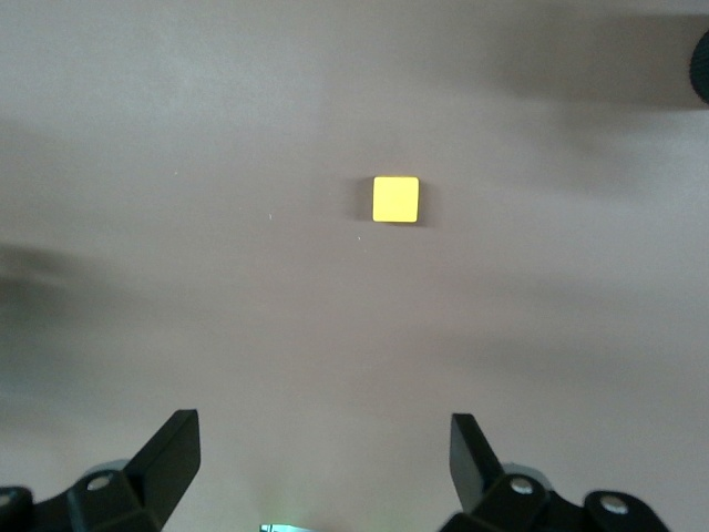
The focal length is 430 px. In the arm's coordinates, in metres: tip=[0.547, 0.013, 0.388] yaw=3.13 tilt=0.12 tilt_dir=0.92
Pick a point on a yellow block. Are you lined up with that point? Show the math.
Yellow block: pixel (394, 191)
Going straight down, the gripper lands at: (368, 248)
Offset right in the image ≈ 0.031 m
Offset up in the image ≈ 0.074 m
Image right, in the arm's axes = (cos(yaw), sin(yaw)) = (cos(3.13), sin(3.13)) = (-1.000, 0.012)
Image up, in the arm's axes = (-sin(yaw), cos(yaw)) = (-0.012, -1.000)
Move = offset right × image right + offset up × image up = 0.031 × (-1.000, 0.012) + 0.074 × (-0.012, -1.000) = (-0.032, -0.074) m
Target = tip + move = (0.547, 0.013) + (-0.032, -0.074) = (0.515, -0.061) m
Length of the move = √((-0.032)² + (-0.074)²) = 0.081 m
Lined up (within 0.02 m)? 0.081 ≥ 0.02, so no
